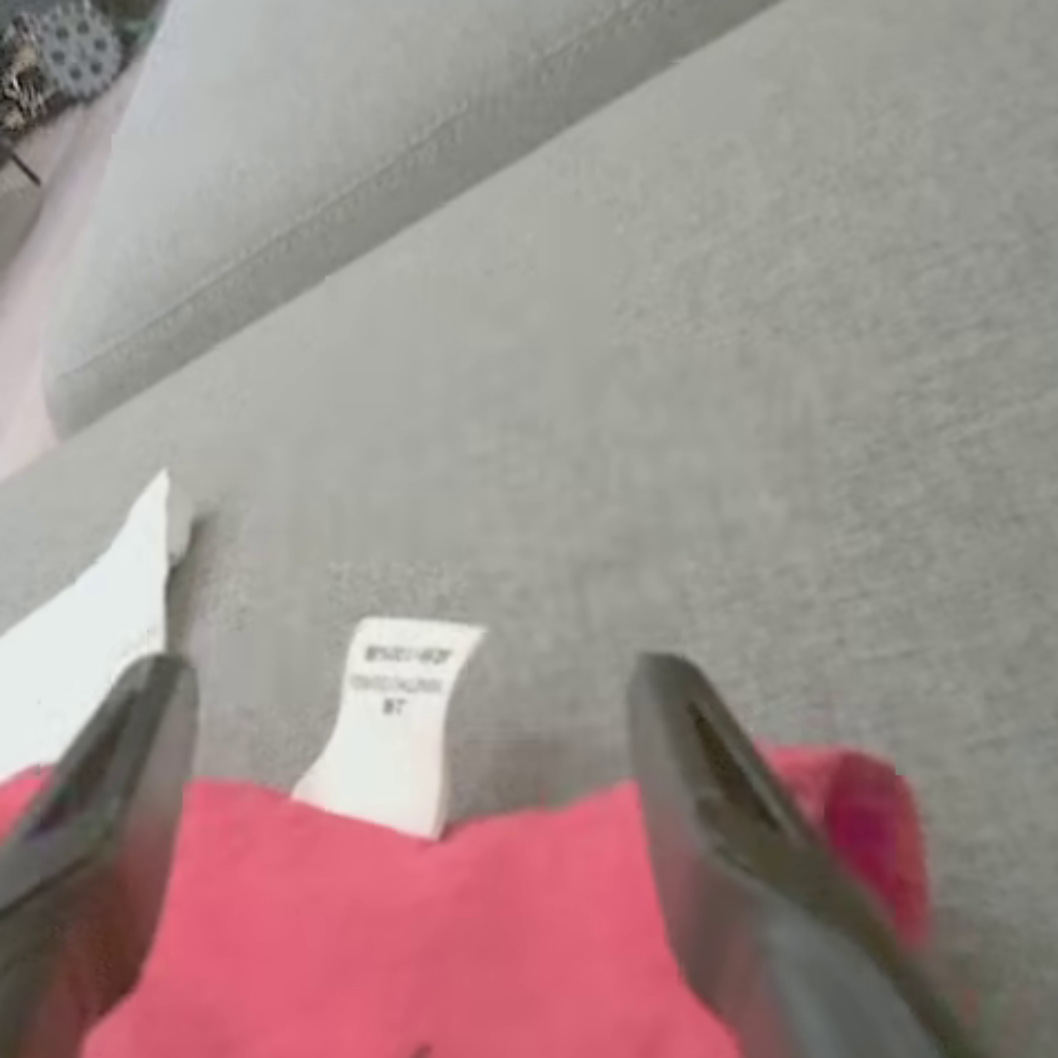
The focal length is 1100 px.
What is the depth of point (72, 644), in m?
0.275
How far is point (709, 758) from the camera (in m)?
0.095
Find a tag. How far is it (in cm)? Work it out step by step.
Pixel: (399, 718)
Edge pixels: (367, 821), (407, 617)
Size in the image = √((407 - 367)² + (821 - 617)²) = 208 px
True size ≈ 3.1 cm
Depth = focal length × true size / size in the image = 1100 × 3.1 / 208 = 16.4 cm
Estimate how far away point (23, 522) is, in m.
0.376
